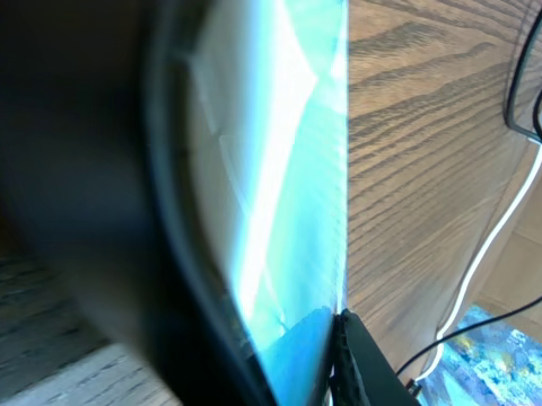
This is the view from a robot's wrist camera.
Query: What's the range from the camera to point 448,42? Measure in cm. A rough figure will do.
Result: 13 cm
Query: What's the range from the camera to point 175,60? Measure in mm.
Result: 62 mm
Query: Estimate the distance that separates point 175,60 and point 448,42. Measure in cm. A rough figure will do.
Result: 11 cm
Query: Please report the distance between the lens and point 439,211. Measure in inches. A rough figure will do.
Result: 9 in
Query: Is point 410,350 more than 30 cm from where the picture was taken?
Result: yes
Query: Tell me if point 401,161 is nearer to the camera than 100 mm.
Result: no
